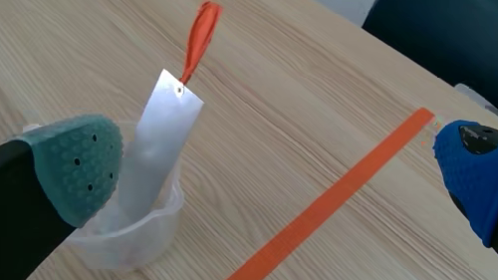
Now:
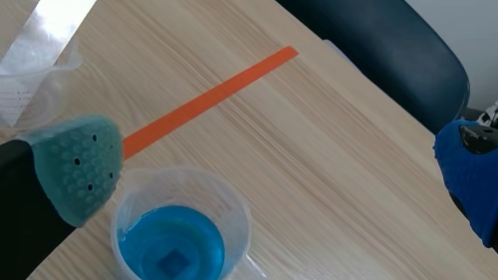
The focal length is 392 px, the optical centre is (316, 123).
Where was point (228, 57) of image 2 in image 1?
[352, 135]
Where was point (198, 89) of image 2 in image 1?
[321, 184]
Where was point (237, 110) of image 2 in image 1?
[366, 204]
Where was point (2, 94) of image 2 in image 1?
[102, 248]
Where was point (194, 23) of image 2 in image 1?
[309, 97]
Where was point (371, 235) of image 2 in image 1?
out of view
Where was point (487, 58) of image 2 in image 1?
out of view
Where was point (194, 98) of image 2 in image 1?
[317, 197]
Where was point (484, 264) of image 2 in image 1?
out of view
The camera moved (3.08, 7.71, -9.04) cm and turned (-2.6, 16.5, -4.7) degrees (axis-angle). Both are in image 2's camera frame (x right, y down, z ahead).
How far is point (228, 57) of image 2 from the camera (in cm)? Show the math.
Same point in image 1: (352, 135)
Lens distortion: small
Without the rotation = (352, 135) rotated by (2.6, -16.5, 4.7) degrees = (238, 115)
Disparity in y = 115 - 57 = 58 px
Pixels from centre = 115 - 123 = -8 px
Depth = (focal length * move down - pixels from centre * move ahead) / disparity = (392 * 7.71 - (-8) * (-9.04)) / 58 = (3022.32 - 72.32) / 58 = 2950 / 58 = 50.9 cm
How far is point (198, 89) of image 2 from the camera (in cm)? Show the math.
Same point in image 1: (321, 184)
Lens distortion: small
Without the rotation = (321, 184) rotated by (2.6, -16.5, 4.7) degrees = (201, 163)
Disparity in y = 163 - 89 = 74 px
Pixels from centre = 163 - 123 = 40 px
Depth = (focal length * move down - pixels from centre * move ahead) / disparity = (392 * 7.71 - 40 * (-9.04)) / 74 = (3022.32 - (-361.6)) / 74 = 3383.92 / 74 = 45.7 cm
